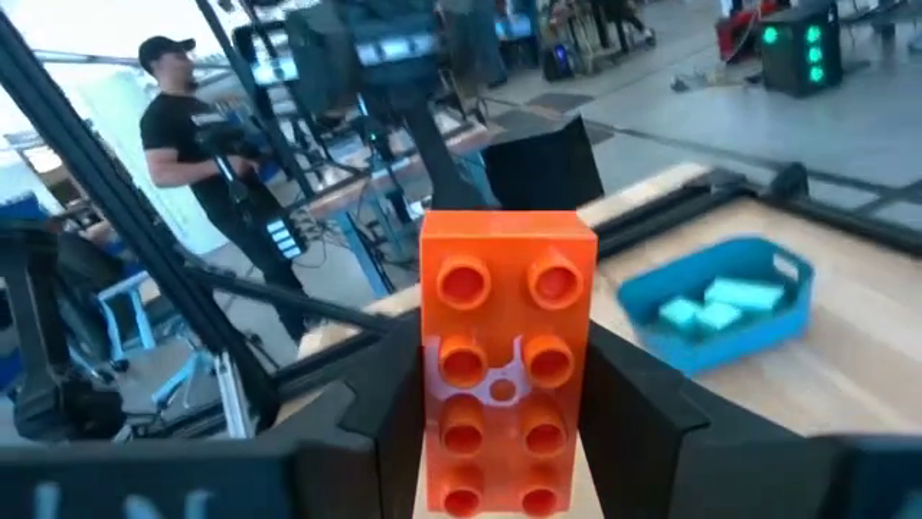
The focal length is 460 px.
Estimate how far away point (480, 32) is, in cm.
27.2
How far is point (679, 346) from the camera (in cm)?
39.5
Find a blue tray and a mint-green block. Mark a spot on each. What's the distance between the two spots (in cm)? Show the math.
Blue tray: pixel (744, 258), depth ≈ 45.5 cm
Mint-green block: pixel (718, 315), depth ≈ 41.8 cm
Offset in the image plane ≈ 6.9 cm
Depth offset = 45.5 - 41.8 = 3.7 cm
Distance = √(offset in the image plane² + depth offset²) = √(6.9² + 3.7²) = 7.8 cm
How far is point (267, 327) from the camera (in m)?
2.776
